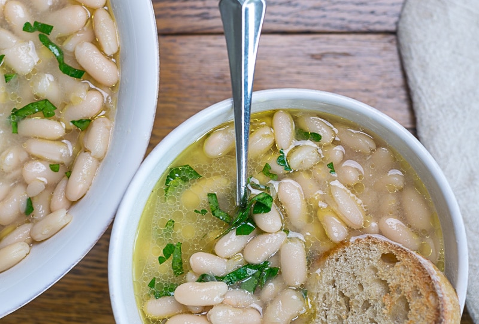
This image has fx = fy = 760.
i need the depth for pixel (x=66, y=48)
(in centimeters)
26.7
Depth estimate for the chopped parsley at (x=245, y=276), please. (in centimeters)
26.9
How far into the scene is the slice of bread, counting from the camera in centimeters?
26.4
